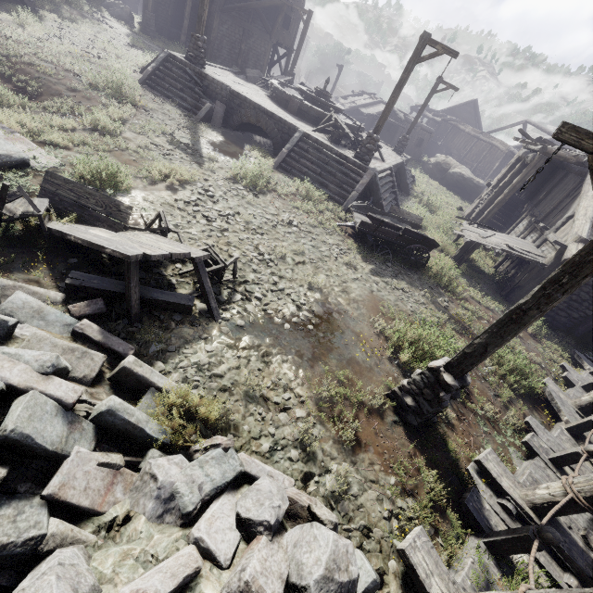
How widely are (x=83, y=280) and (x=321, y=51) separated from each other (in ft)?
305

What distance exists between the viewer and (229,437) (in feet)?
13.1

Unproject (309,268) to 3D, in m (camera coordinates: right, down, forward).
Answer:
(0.36, -0.77, 8.05)

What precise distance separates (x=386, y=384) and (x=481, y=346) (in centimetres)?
201

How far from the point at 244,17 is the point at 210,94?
59.8 feet

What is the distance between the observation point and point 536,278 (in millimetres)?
11664

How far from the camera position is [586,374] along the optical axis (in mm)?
9234

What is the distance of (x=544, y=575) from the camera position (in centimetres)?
416

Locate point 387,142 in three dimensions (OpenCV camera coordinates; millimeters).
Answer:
(9797, -16561, 31828)

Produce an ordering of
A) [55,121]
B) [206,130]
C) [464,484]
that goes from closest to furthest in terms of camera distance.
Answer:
[464,484] < [55,121] < [206,130]

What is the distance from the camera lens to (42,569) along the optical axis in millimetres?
2150

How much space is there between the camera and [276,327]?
19.3 ft

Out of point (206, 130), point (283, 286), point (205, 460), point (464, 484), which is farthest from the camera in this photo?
point (206, 130)

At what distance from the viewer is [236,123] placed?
47.5 ft

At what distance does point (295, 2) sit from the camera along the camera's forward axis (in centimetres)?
2631

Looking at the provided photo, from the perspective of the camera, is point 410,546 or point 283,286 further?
point 283,286

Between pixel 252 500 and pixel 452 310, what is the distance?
866 centimetres

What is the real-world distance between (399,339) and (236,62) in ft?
104

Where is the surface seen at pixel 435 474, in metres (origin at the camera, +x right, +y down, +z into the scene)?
(2.26, 2.90, 4.83)

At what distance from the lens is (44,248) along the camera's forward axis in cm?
492

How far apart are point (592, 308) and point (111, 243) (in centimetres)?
1586

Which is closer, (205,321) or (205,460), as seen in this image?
(205,460)

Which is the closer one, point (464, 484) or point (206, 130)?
point (464, 484)
